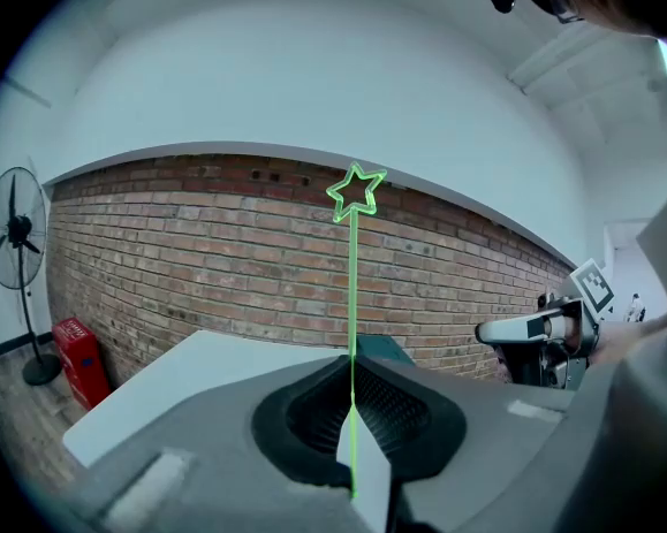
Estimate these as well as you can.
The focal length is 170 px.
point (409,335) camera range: 70 cm.
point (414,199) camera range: 67 cm.
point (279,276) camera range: 63 cm.
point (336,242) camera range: 65 cm.
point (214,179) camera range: 59 cm.
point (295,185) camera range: 62 cm.
